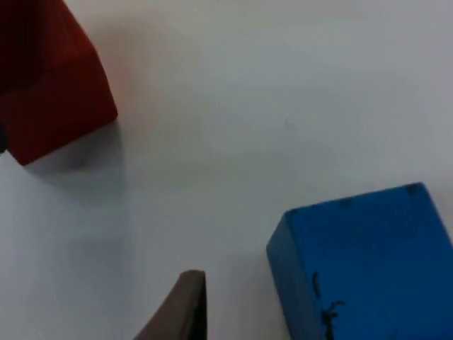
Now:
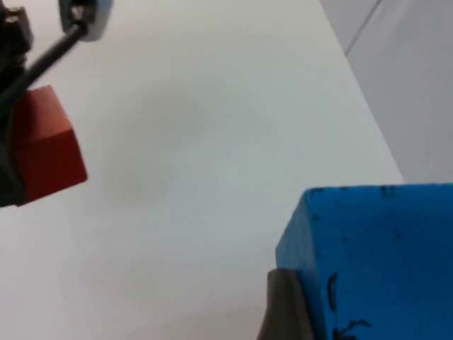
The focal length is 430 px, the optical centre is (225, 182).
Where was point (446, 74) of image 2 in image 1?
out of view
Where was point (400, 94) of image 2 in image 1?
out of view
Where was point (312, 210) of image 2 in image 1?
on the gripper
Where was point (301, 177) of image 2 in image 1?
out of view
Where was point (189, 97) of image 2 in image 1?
out of view
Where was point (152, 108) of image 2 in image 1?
out of view
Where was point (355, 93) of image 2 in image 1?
out of view
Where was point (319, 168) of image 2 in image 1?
out of view
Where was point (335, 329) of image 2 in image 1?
on the gripper
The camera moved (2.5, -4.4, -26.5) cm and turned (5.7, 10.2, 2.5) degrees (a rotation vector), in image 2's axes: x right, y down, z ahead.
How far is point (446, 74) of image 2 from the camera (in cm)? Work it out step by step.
In image 1: out of view, so can't triangulate
Estimated depth ≈ 46.6 cm
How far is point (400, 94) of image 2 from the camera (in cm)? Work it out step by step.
In image 1: out of view, so can't triangulate
Estimated depth ≈ 53.7 cm
